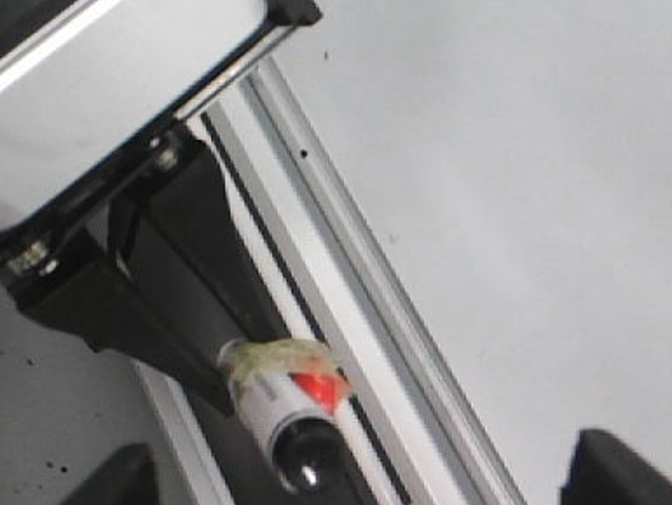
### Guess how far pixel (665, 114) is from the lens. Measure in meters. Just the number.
0.204

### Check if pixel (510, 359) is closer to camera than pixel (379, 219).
yes

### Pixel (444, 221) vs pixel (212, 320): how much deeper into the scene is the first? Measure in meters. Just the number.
0.044

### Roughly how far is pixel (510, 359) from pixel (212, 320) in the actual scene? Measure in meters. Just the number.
0.099

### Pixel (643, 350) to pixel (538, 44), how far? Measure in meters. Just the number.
0.087

